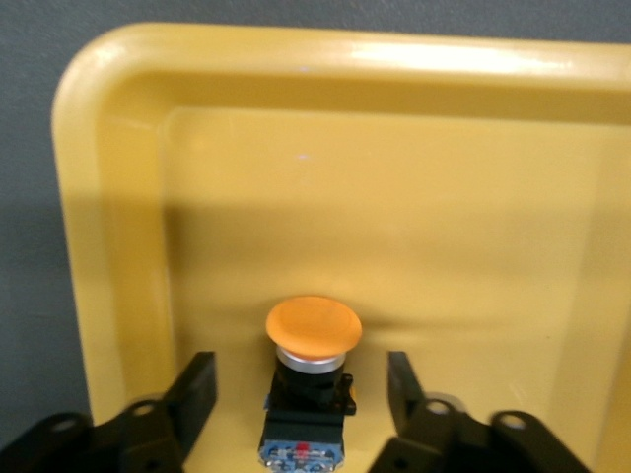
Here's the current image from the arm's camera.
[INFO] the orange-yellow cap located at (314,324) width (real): 3.8 cm
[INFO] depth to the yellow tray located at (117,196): 13.8 cm
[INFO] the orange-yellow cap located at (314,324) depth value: 15.3 cm
